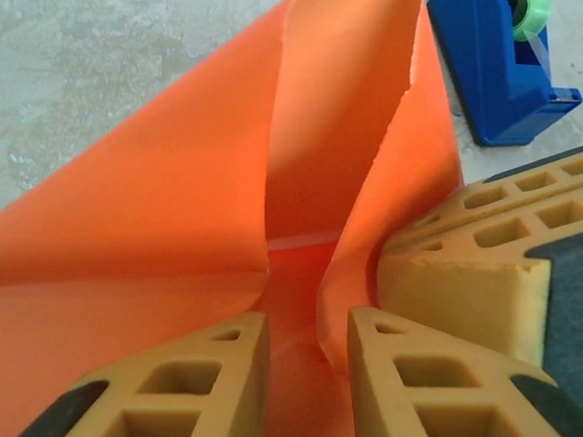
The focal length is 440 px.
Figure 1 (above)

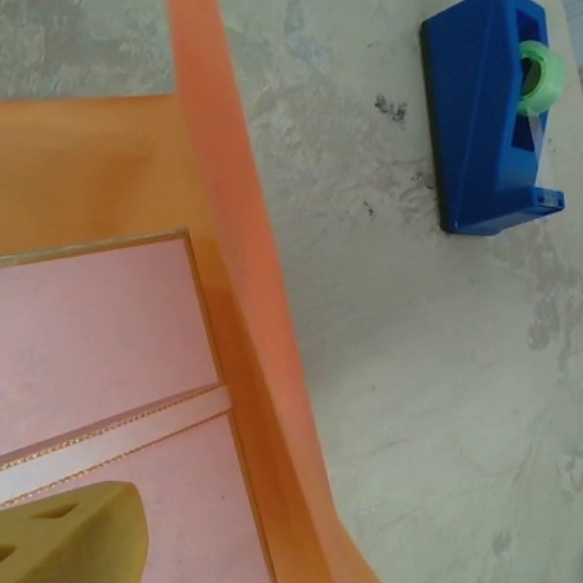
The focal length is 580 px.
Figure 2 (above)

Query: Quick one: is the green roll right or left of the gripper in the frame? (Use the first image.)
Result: Right
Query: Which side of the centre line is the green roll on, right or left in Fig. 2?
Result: Right
